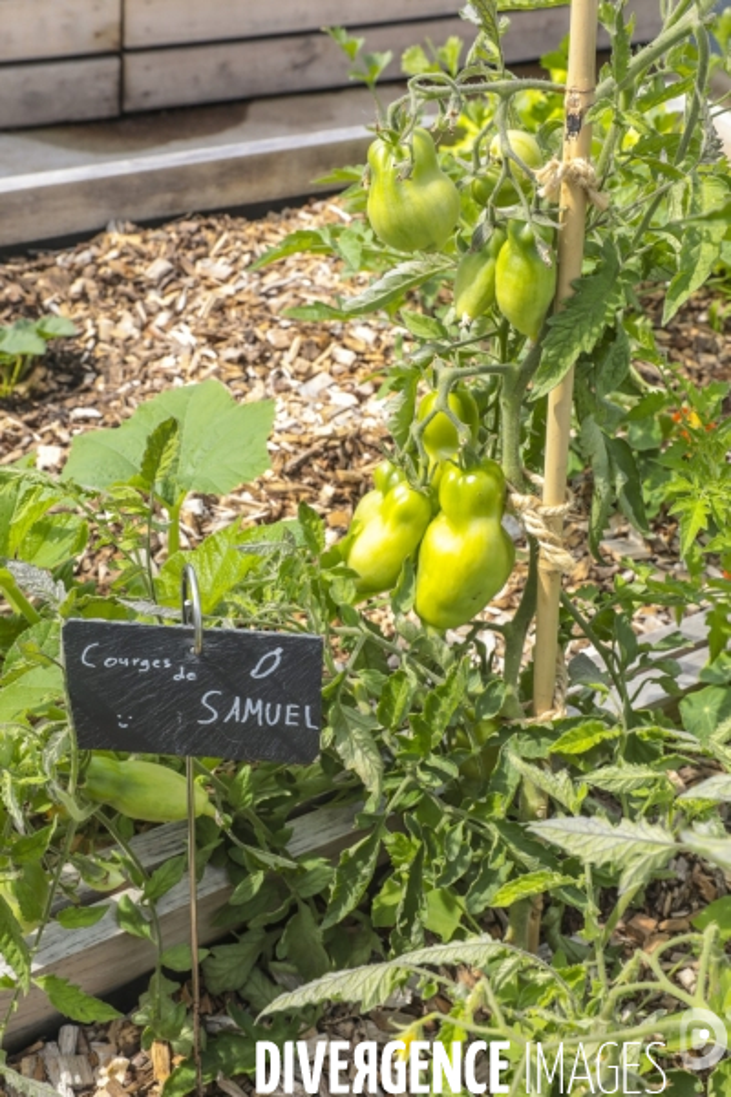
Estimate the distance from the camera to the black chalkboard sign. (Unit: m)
1.035 metres.
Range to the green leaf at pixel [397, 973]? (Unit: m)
1.059 metres.
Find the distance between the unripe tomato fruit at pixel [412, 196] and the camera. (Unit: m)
1.078 metres.
